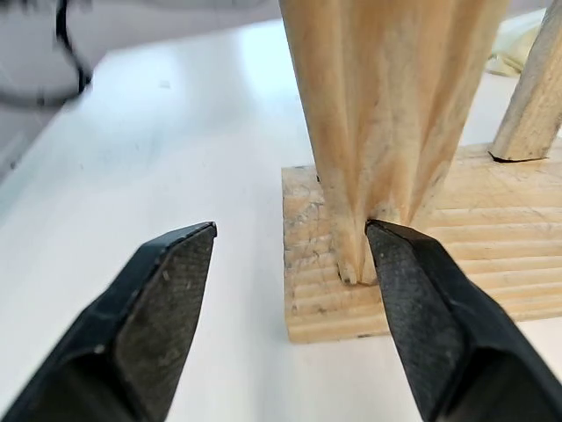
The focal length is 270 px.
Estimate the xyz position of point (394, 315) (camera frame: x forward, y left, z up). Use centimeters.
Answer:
(7.7, -3.1, -2.8)

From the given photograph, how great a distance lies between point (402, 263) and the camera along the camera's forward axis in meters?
0.072

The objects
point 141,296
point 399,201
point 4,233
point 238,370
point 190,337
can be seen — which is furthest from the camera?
point 4,233

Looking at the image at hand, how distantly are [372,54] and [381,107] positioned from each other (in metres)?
0.015

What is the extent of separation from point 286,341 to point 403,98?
0.404 feet

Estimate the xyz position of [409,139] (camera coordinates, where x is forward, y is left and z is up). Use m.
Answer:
(0.087, -0.040, 0.026)

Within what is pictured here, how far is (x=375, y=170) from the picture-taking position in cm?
9.2

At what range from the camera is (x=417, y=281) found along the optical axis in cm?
6.5

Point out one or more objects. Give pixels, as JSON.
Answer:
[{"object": "board", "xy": [492, 256]}]

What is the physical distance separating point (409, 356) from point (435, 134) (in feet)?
0.223

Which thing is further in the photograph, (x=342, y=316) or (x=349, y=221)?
(x=342, y=316)

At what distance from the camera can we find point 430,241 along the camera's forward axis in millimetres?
71

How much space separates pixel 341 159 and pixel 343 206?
20 millimetres

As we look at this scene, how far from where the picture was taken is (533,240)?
152 mm

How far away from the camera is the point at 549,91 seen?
17.8 cm

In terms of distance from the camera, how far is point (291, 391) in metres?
0.127

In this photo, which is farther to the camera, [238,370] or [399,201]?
[238,370]

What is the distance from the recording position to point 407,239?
7.2cm
